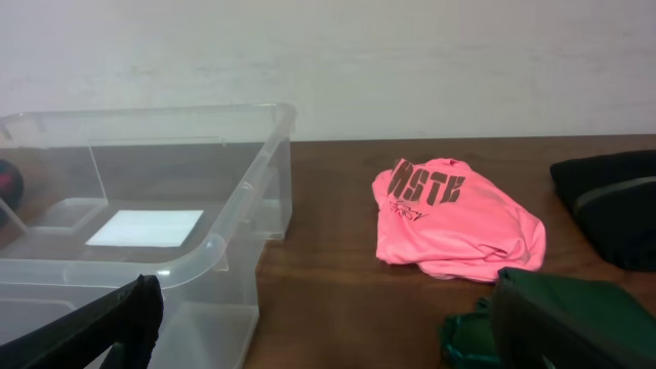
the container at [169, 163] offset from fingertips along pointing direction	32.9 cm
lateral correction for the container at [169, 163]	Left
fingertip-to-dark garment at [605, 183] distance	40.7 cm
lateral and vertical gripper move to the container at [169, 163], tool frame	Left 20.4 cm, down 8.4 cm
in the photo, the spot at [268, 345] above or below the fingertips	Below
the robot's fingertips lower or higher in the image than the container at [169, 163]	Lower
